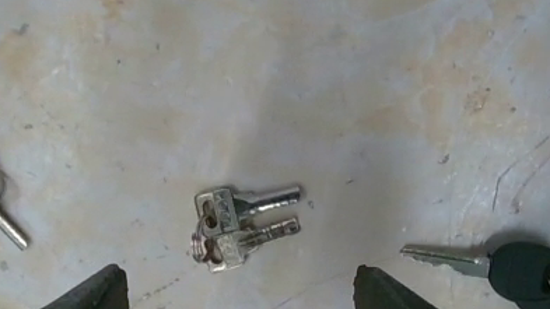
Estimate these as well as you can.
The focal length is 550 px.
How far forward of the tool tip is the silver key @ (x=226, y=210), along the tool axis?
The remaining forward travel before the fingers are even with the silver key @ (x=226, y=210) is 5.3 cm.
